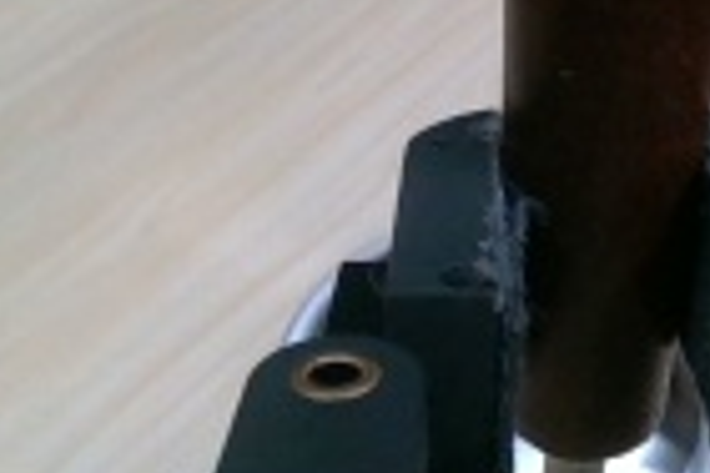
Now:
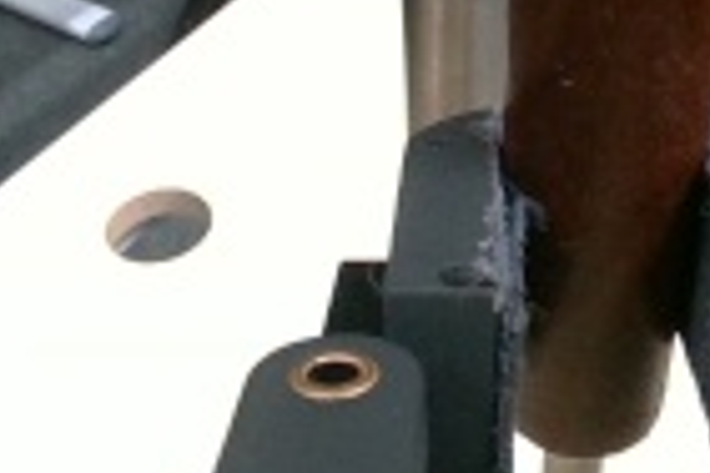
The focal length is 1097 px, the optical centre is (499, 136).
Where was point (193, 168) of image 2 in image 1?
out of view
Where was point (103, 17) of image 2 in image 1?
out of view
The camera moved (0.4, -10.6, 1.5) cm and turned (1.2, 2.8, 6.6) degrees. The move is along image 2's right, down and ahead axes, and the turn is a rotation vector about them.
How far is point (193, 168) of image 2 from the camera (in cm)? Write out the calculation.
Match in image 1: out of view, so can't triangulate
Estimated depth ~ 55.3 cm
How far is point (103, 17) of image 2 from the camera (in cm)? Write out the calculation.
Match in image 1: out of view, so can't triangulate
Estimated depth ~ 173.0 cm
